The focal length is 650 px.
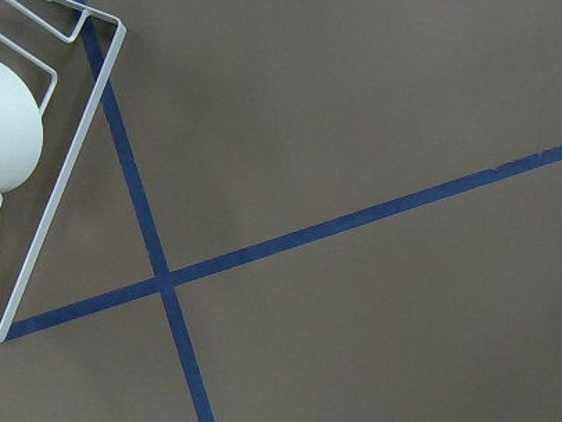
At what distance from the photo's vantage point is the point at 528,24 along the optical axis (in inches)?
17.34

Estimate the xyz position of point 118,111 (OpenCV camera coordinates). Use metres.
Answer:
(-0.109, -0.067, 0.441)

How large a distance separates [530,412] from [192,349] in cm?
22.8

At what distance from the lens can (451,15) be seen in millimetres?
442

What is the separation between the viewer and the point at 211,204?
1.428 feet

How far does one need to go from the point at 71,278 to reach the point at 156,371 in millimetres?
83

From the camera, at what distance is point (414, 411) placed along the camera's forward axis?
42.2 centimetres

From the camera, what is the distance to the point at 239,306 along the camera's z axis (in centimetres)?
43.0

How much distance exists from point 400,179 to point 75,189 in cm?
21.7

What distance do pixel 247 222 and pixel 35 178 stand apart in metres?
0.144

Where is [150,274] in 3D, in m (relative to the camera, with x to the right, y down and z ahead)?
(-0.086, 0.042, 0.433)

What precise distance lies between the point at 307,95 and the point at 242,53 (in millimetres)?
53

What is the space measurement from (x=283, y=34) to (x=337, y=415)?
259 mm

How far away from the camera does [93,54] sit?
0.444 metres

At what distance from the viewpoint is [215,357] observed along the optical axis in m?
0.428

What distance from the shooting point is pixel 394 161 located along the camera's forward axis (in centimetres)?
43.5

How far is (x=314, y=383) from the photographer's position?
42.5 cm

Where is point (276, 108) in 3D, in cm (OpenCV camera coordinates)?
(-0.3, -6.9, 43.9)
